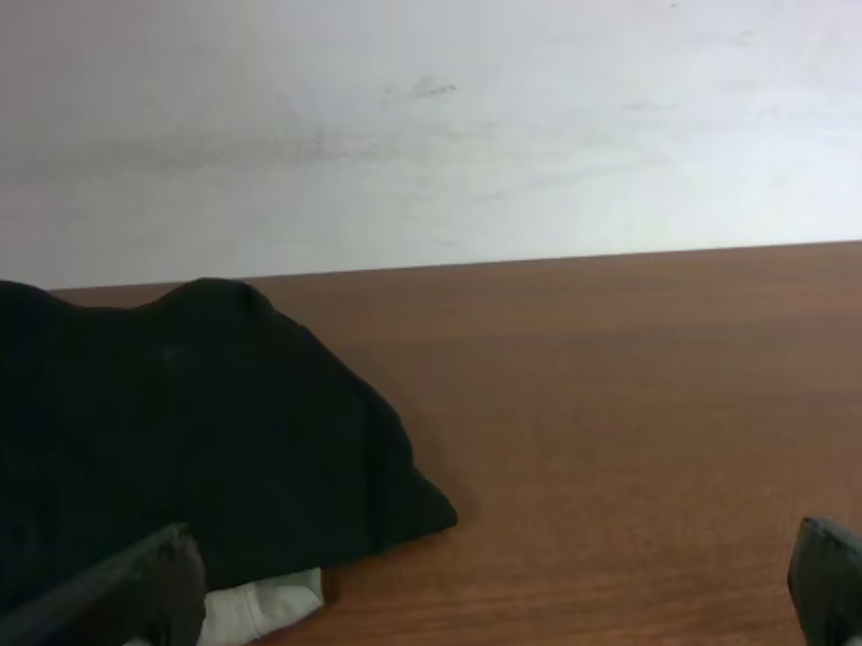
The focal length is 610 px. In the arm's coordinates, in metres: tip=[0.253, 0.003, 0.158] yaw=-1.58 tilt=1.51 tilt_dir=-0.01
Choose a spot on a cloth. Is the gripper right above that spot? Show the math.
Cloth: pixel (107, 422)
Where the gripper would land: below the image
Offset right in the image ≈ -0.189 m
Offset up in the image ≈ 0.159 m
Image right, in the arm's axes = (cos(yaw), sin(yaw)) = (cos(-1.58), sin(-1.58)) = (-0.009, -1.000)
Image up, in the arm's axes = (-sin(yaw), cos(yaw)) = (1.000, -0.009)
Move = offset right · image right + offset up · image up = -0.189 · (-0.009, -1.000) + 0.159 · (1.000, -0.009) = (0.161, 0.188) m
Target = tip + move = (0.253, 0.003) + (0.161, 0.188) = (0.414, 0.191) m
Length of the move = √(0.161² + 0.188²) = 0.248 m
Lined up (within 0.02 m)? 0.248 ≥ 0.02, so no
